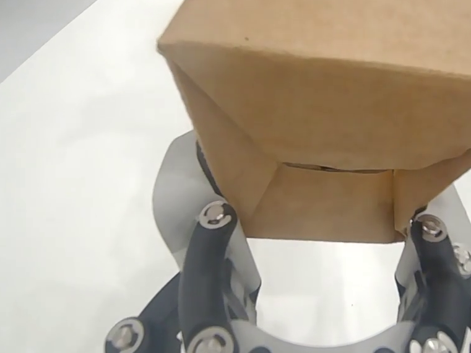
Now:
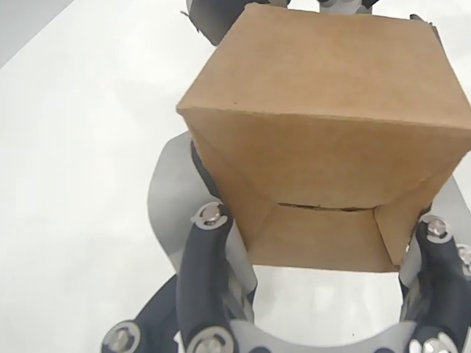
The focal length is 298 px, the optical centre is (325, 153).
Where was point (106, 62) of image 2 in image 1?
[106, 78]
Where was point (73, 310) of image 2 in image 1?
[90, 300]
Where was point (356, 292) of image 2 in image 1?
[351, 269]
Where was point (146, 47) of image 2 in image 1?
[143, 65]
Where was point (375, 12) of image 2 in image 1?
hidden
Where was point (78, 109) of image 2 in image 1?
[81, 120]
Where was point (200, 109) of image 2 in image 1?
moved
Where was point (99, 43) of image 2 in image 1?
[97, 61]
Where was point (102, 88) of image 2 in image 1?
[103, 101]
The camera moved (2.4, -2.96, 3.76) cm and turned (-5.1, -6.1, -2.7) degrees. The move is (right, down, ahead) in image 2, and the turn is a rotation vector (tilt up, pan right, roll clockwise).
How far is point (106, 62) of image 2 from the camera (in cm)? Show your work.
Same point in image 1: (106, 78)
Lens distortion: too large to triangulate
Depth by eye ≈ 31.0 cm
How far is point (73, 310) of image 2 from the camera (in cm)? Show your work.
Same point in image 1: (90, 300)
Lens distortion: too large to triangulate
Depth by eye ≈ 19.7 cm
